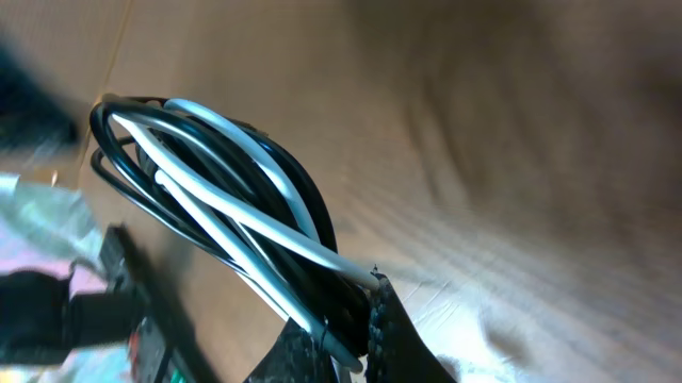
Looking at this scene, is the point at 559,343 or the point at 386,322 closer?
the point at 386,322

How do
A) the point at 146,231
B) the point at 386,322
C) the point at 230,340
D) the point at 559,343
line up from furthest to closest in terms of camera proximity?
the point at 146,231 → the point at 230,340 → the point at 559,343 → the point at 386,322

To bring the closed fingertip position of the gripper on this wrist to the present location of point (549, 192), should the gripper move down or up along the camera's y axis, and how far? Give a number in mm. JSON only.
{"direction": "up", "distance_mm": 34}

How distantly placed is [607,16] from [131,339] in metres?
0.503

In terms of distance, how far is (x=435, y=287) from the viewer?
0.205 meters

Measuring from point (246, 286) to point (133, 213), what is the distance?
324 mm

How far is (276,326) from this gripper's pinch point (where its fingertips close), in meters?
0.217

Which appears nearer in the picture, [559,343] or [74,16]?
[559,343]

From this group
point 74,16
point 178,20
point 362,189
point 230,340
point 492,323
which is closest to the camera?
point 492,323

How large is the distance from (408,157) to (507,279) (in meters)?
0.095

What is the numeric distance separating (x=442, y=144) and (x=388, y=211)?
0.057 metres

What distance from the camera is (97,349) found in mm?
375

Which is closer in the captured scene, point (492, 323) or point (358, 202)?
point (492, 323)

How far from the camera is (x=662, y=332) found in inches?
5.52

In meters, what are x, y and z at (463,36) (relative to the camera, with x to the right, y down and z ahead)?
(0.080, -0.098, 0.219)

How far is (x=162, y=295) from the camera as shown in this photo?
43.2 cm

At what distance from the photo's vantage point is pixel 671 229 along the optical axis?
0.469ft

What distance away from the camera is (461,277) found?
7.73 inches

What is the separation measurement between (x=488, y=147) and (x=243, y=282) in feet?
0.811

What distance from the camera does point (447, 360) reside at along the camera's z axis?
195 mm

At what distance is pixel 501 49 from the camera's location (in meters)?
0.202

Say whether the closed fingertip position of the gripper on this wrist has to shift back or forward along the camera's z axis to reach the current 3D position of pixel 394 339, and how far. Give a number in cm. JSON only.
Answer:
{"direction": "back", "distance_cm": 3.0}

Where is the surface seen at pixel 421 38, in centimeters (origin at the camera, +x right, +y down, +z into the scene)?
(5.8, -10.5, 24.0)

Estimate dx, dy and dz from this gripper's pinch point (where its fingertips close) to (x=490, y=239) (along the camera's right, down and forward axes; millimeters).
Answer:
(84, -7, 94)

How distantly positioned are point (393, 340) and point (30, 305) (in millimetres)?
419

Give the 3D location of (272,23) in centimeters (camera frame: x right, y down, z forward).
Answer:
(-7.0, -17.7, 36.7)

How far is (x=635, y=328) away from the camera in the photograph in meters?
0.145
